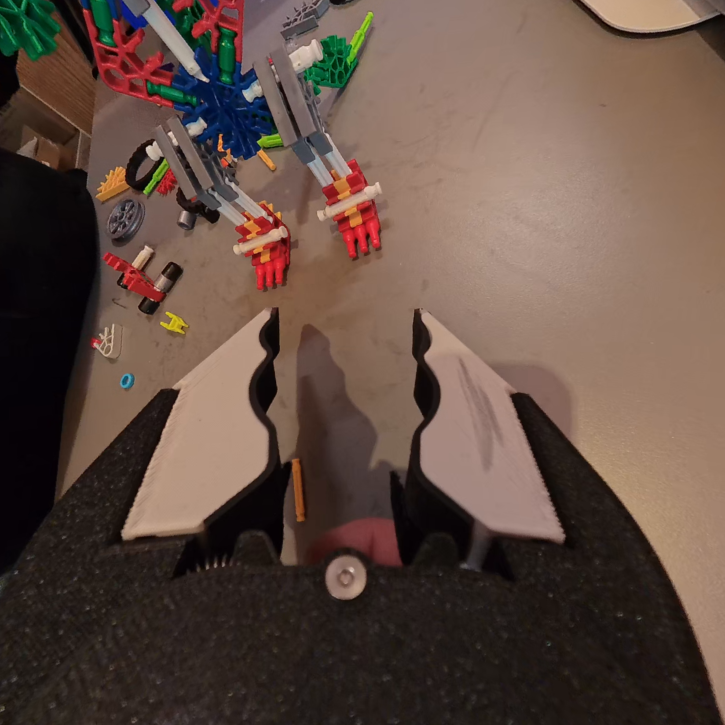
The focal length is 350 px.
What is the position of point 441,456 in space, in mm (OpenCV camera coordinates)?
(16, 20, 76)

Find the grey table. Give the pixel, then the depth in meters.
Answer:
[566,248], 0.139 meters

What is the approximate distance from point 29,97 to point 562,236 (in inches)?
124.88

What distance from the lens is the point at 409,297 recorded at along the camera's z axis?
0.527ft

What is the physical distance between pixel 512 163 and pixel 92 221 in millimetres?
332

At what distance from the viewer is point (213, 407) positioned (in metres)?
0.09

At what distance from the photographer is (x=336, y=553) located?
12.9 cm

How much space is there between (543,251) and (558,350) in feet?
0.14

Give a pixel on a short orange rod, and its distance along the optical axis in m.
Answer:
[298,490], 0.156 m

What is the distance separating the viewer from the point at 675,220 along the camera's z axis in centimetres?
12.6

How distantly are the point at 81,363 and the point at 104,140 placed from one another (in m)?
0.24

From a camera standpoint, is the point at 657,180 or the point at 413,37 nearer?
the point at 657,180

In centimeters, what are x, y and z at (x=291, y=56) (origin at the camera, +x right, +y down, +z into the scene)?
(-2.6, -11.1, 12.3)

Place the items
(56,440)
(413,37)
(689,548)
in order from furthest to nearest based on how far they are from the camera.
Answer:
(56,440) → (413,37) → (689,548)

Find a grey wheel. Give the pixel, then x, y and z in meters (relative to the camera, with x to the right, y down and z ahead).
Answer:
[125, 219], at (-0.187, -0.113, 0.268)

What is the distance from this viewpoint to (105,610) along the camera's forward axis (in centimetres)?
5.1

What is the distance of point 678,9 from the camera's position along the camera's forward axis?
139mm

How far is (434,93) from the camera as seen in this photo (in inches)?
7.18

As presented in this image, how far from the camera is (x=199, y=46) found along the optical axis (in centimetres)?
12.2

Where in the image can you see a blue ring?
(126,381)

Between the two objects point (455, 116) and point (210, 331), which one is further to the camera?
point (210, 331)
